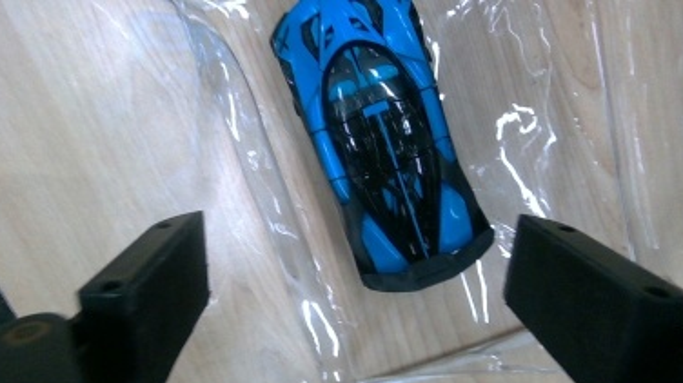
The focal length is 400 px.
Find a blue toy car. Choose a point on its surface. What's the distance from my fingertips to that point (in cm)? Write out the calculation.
Where the fingertips would meet: pixel (348, 240), depth ~ 11.2 cm
Blue toy car: pixel (347, 42), depth ~ 17.9 cm
Ahead = object depth - fingertip depth = 17.9 - 11.2 = 6.7 cm
Right of the fingertips ~ 0.5 cm
Down from the fingertips ~ -8.6 cm
Straight-line distance = sqrt(ahead**2 + right**2 + down**2) = sqrt(6.7**2 + 0.5**2 + (-8.6)**2) = 10.9 cm
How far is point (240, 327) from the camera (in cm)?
23.6
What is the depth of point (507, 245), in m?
0.230
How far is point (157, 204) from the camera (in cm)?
21.7
